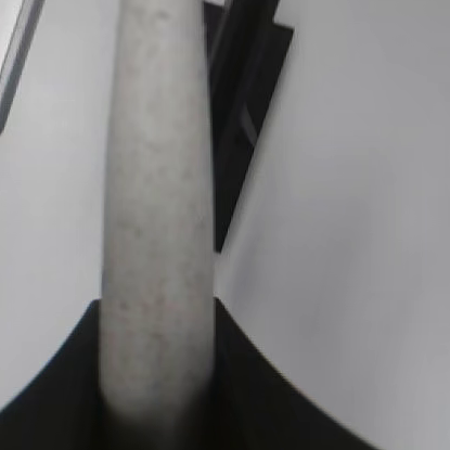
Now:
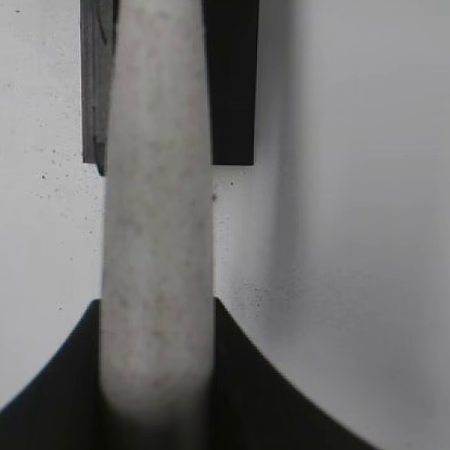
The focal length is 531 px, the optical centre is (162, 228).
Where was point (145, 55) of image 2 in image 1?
moved
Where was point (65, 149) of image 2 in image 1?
[100, 208]
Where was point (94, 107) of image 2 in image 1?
hidden
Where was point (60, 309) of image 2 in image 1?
[63, 315]
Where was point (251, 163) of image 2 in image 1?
[219, 252]
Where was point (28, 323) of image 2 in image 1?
[38, 319]
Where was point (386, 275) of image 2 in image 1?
[285, 347]
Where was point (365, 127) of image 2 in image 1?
[296, 250]
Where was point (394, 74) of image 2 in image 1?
[321, 222]
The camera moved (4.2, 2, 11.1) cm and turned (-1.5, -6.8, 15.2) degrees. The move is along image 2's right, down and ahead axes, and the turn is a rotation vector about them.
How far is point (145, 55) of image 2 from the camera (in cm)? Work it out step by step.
In image 1: it moved, so can't triangulate
Depth by eye ~ 8.1 cm
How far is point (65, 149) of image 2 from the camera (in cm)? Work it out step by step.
In image 1: (100, 208)
Lens distortion: small
With the camera's turn undone = (100, 208) rotated by (1.5, 6.8, -15.2) degrees = (158, 203)
Parallax in x = 158 - 65 = 93 px
Pixels from centre = 158 - 162 = -4 px
Depth = (focal length * move right - pixels from centre * move ahead) / parallax = (531 * 4.2 - (-4) * 11.1) / 93 = (2230.2 - (-44.4)) / 93 = 2274.6 / 93 = 24.5 cm
